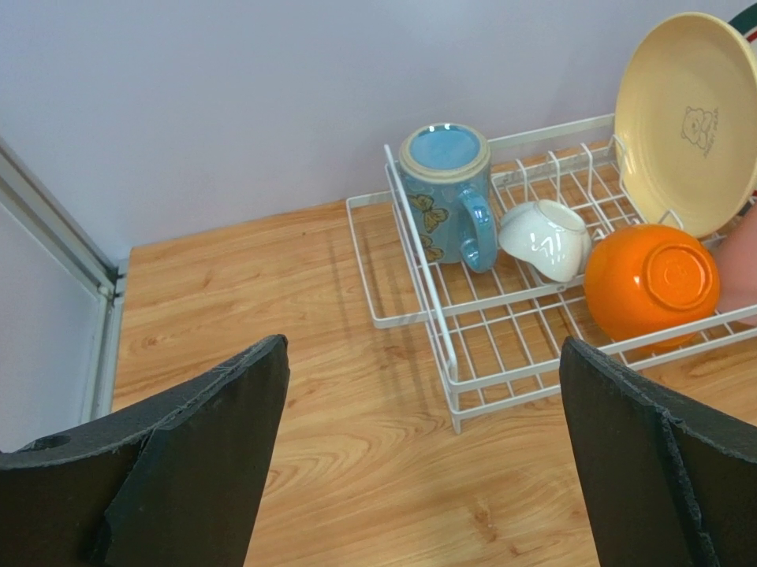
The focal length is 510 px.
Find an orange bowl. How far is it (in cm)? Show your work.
Pixel: (651, 280)
Opposite edges: (635, 225), (663, 329)
Apparent size = sqrt((663 - 635)**2 + (329 - 225)**2) = 108 px
Actual size ~ 9.4 cm
Distance = focal length * actual size / apparent size = 510 * 9.4 / 108 = 44.4 cm
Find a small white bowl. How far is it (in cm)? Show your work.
Pixel: (542, 229)
Opposite edges: (507, 211), (586, 260)
Apparent size = sqrt((586 - 507)**2 + (260 - 211)**2) = 93 px
Actual size ~ 8.6 cm
Distance = focal length * actual size / apparent size = 510 * 8.6 / 93 = 47.2 cm
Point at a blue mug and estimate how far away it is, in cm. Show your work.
Pixel: (445, 158)
Opposite edges: (441, 124), (452, 262)
Apparent size = sqrt((452 - 441)**2 + (262 - 124)**2) = 138 px
Actual size ~ 13.5 cm
Distance = focal length * actual size / apparent size = 510 * 13.5 / 138 = 49.9 cm
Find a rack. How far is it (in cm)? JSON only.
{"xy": [501, 316], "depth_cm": 53.4}
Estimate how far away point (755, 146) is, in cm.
40.5
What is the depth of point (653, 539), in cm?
8.8
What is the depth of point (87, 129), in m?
0.515
